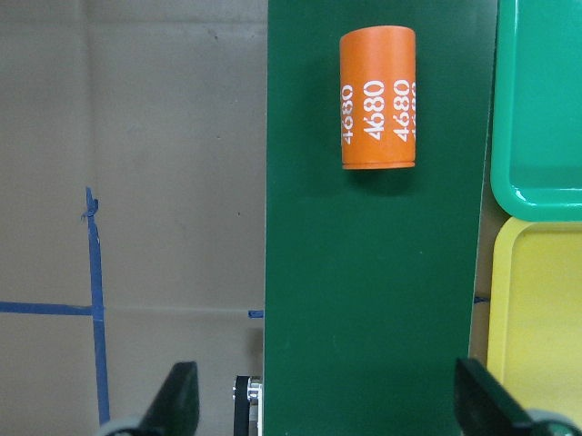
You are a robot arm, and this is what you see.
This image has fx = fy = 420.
Looking through the camera, pixel (295, 358) is about 0.31 m away.
Measured from the camera, the closer of pixel (372, 354) and pixel (114, 170) is pixel (372, 354).
The Euclidean distance from pixel (372, 354) to pixel (12, 340) measures 0.33 m.
The actual distance between pixel (546, 359) and pixel (26, 183) is close to 0.49 m.
